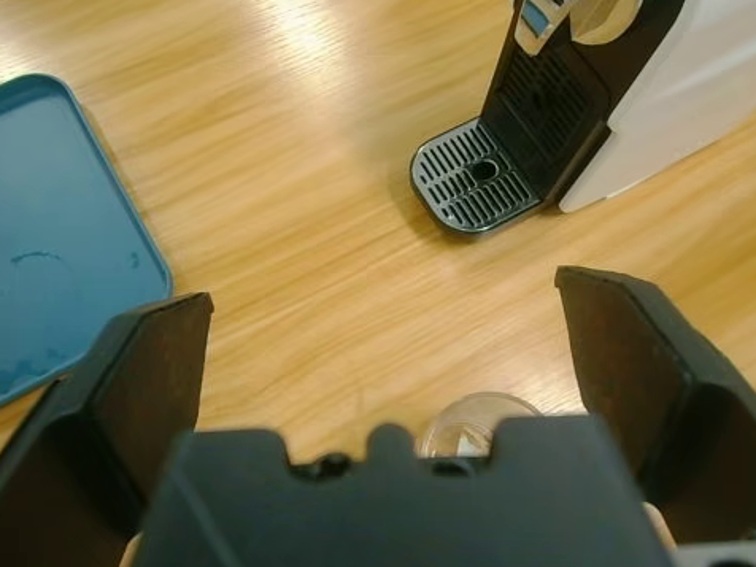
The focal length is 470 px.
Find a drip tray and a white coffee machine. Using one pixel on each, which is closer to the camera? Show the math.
Drip tray: at (470, 186), depth ≈ 34.5 cm
White coffee machine: at (658, 27), depth ≈ 20.6 cm
Compare the depths: 20.6 < 34.5
Answer: white coffee machine
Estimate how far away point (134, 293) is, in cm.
33.2
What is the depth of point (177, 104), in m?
0.380
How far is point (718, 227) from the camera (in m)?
0.372
